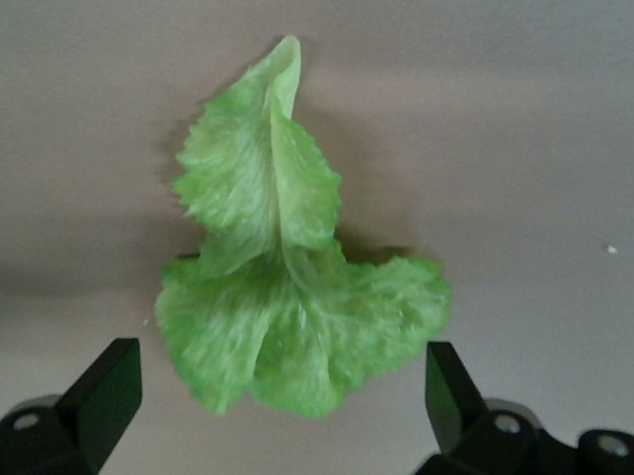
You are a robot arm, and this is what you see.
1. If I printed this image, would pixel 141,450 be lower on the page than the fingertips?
Yes.
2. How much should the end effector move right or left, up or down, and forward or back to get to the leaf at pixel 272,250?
0.007 metres to the left, 0.027 metres up, 0.030 metres forward.
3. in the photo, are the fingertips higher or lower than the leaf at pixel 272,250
Lower.
